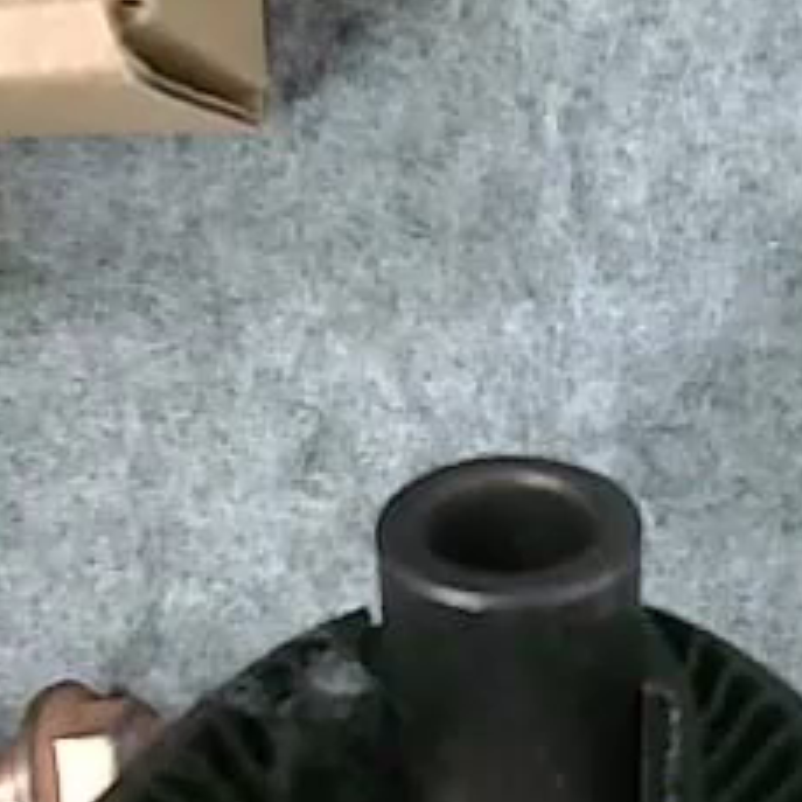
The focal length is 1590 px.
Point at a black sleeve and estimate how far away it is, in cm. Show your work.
Pixel: (516, 590)
Opposite edges: (397, 712), (639, 712)
Size in pixels = 639 - 397 = 242 px
Real size ≈ 1.8 cm
Depth = focal length · real size / size in pixels = 1590 · 1.8 / 242 = 11.8 cm
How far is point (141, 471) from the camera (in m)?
0.160
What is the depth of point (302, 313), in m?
0.158
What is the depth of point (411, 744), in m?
0.119
